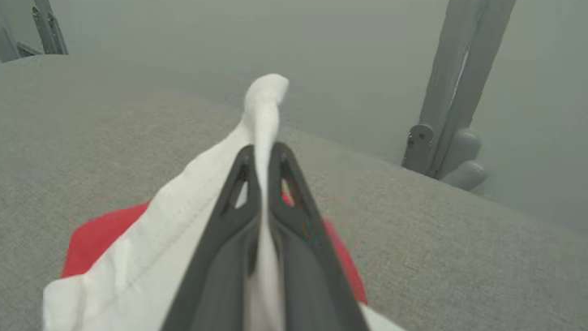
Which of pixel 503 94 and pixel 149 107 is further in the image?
pixel 503 94

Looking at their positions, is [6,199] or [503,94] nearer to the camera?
[6,199]

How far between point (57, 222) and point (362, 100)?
1.635 feet

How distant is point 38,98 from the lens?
0.421 metres

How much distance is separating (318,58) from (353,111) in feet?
0.352

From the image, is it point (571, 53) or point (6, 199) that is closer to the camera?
point (6, 199)

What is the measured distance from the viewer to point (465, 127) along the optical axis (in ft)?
2.068

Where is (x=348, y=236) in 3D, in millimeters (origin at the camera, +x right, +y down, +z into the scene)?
(37, 49, 296)

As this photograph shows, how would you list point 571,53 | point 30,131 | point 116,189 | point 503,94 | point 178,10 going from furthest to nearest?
point 178,10 > point 503,94 > point 571,53 > point 30,131 > point 116,189

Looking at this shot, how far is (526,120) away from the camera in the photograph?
0.575 m

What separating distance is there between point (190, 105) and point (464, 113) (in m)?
0.408

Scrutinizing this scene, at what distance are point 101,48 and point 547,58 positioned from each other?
91.9cm

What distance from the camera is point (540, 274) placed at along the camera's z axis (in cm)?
29.4

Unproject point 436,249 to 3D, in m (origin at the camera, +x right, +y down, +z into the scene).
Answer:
(0.098, 0.058, 0.300)

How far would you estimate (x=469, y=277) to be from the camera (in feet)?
0.927

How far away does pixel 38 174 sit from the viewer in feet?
1.058

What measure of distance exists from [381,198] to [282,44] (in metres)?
0.416

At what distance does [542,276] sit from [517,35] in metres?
0.344

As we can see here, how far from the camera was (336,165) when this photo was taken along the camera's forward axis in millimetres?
370

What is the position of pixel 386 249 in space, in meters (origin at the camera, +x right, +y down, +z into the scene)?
(0.063, 0.057, 0.293)

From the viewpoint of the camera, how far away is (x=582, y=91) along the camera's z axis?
518 millimetres

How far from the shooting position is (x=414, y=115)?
2.100ft

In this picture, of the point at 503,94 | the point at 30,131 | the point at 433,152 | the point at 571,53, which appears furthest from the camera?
the point at 433,152
